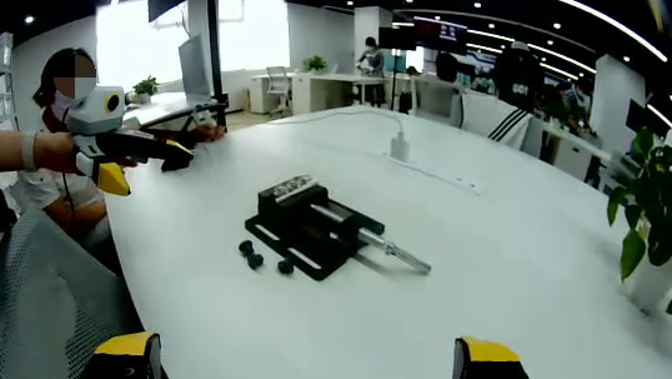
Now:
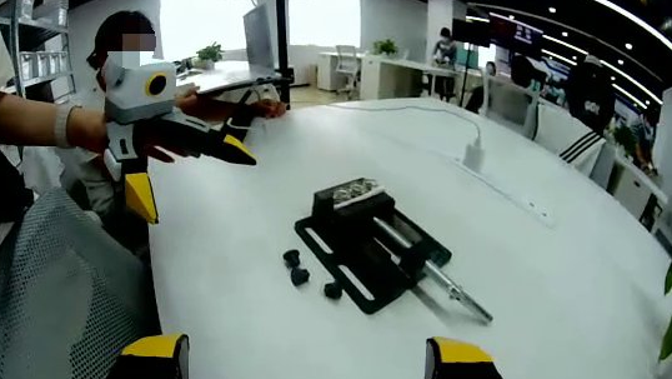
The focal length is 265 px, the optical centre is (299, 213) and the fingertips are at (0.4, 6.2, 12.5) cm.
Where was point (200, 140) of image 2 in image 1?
[151, 148]
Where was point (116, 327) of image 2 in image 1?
[102, 325]
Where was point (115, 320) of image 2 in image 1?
[101, 319]
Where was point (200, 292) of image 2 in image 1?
[169, 283]
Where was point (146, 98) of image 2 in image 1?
[105, 114]
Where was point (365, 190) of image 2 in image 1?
[300, 184]
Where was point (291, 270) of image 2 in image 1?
[246, 258]
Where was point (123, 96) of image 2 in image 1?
[86, 113]
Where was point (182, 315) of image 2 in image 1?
[157, 306]
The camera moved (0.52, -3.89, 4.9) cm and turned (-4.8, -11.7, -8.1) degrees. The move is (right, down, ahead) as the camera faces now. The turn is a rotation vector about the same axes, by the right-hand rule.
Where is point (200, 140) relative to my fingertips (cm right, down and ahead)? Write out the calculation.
Match in image 1: (151, 148)
Lens distortion: too large to triangulate
Depth ≈ 28.5 cm
Right of the camera ≈ -11.5 cm
Down from the camera ≈ -8.4 cm
From the fingertips = (right, down, depth) − fingertips = (-11.5, -8.4, 28.5) − (0.4, 6.2, 12.5) = (-11.9, -14.6, 16.0) cm
Between the fingers? no
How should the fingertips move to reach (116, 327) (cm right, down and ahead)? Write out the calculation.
Match in image 1: (102, 325)
Lens distortion: too large to triangulate
Depth ≈ 20.0 cm
Right of the camera ≈ -18.2 cm
Down from the camera ≈ 11.3 cm
From the fingertips = (right, down, depth) − fingertips = (-18.2, 11.3, 20.0) − (0.4, 6.2, 12.5) = (-18.6, 5.1, 7.5) cm
Between the fingers? no
